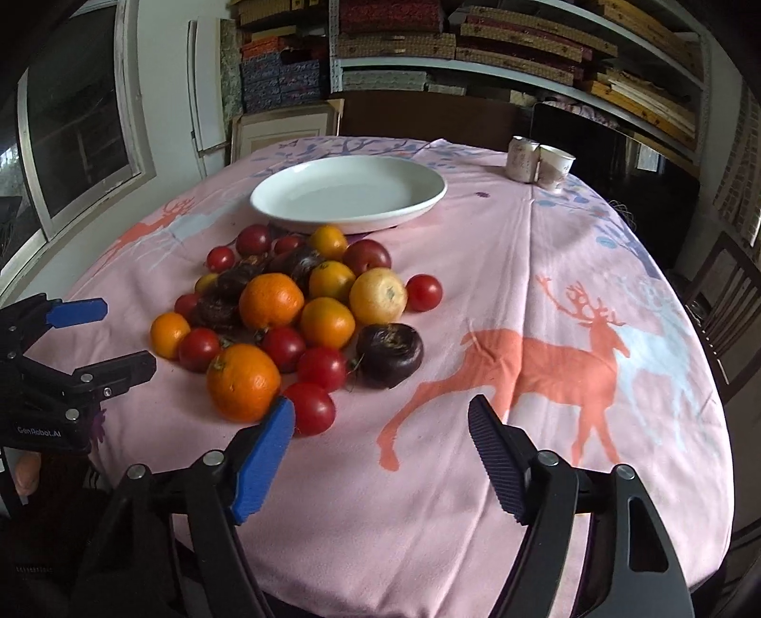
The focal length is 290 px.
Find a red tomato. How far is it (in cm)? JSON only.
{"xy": [309, 409], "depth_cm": 14.4}
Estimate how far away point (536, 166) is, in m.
0.465
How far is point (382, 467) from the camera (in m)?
0.138
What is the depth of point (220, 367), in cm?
14.1
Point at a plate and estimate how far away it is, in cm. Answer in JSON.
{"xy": [267, 200], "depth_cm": 35.3}
